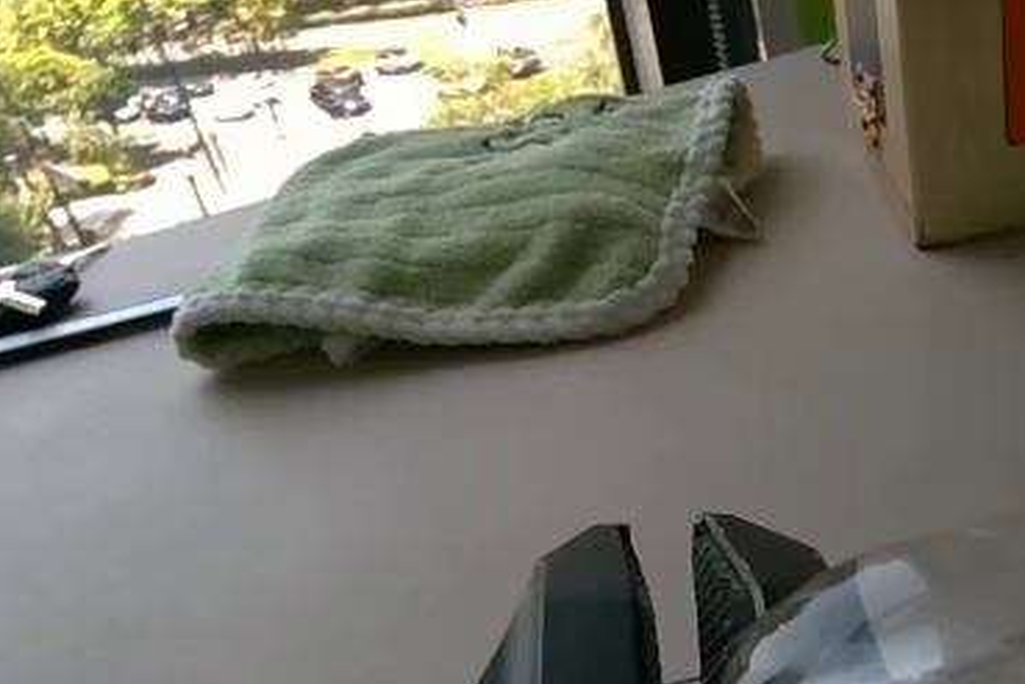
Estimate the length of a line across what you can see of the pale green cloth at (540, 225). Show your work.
Actual size ≈ 19.1 cm
Edge pixels: (223, 272), (737, 196)
Apparent size = sqrt((737 - 223)^2 + (272 - 196)^2) = 520 px
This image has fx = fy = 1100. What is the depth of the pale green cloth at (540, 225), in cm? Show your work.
Depth = focal length * actual size / apparent size = 1100 * 19.1 / 520 = 40.4 cm
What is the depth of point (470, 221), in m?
0.390
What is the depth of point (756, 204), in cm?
41.1
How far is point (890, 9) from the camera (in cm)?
30.4
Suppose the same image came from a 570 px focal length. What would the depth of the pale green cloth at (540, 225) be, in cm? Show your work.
Depth = focal length * actual size / apparent size = 570 * 19.1 / 520 = 20.9 cm
